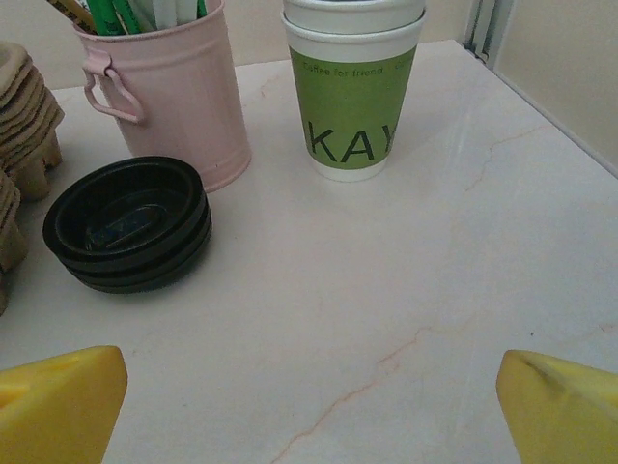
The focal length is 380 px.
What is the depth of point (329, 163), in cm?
27.7
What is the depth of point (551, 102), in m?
0.402
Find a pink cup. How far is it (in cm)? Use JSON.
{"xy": [168, 81], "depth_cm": 22.3}
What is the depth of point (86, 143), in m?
0.346
